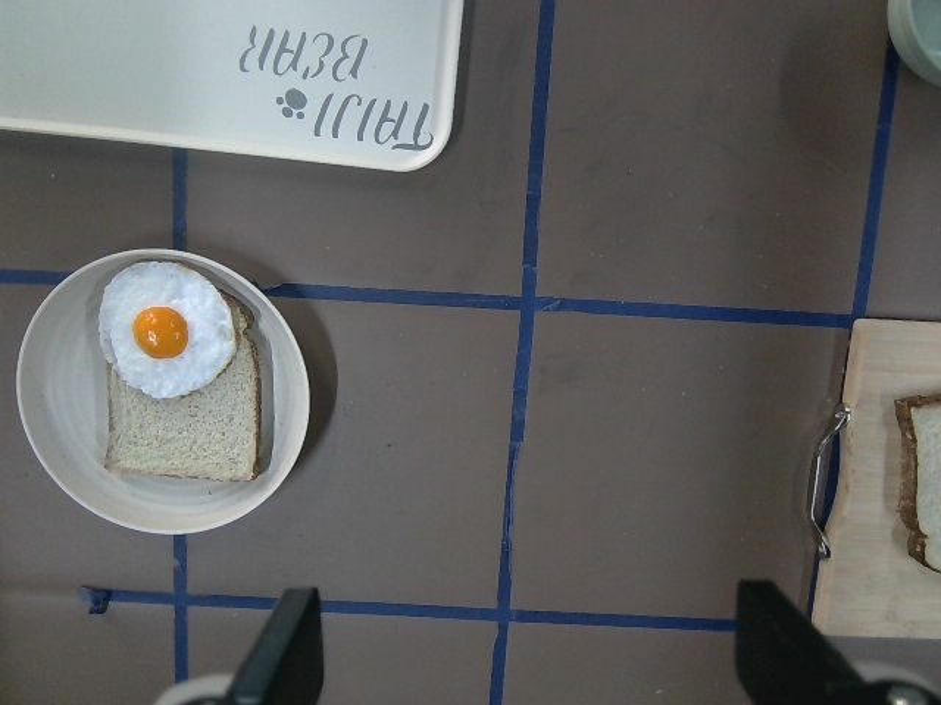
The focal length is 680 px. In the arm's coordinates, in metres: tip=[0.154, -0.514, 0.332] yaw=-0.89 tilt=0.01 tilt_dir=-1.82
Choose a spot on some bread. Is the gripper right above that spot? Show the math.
Bread: at (916, 411)
Spot straight below the gripper: (490, 387)
Gap right in the picture ≈ 0.295 m
Gap up in the picture ≈ -0.019 m
Picture right, in the arm's axes = (cos(yaw), sin(yaw)) = (cos(-0.89), sin(-0.89)) = (0.629, -0.777)
Picture up, in the arm's axes = (-sin(yaw), cos(yaw)) = (0.777, 0.629)
Move = gap right · picture right + gap up · picture up = 0.295 · (0.629, -0.777) + (-0.019) · (0.777, 0.629) = (0.171, -0.241) m
New position = tip + move = (0.154, -0.514) + (0.171, -0.241) = (0.325, -0.755) m
Length of the move = √(0.171² + (-0.241)²) = 0.296 m
Lined up (within 0.02 m)? 0.296 ≥ 0.02, so no
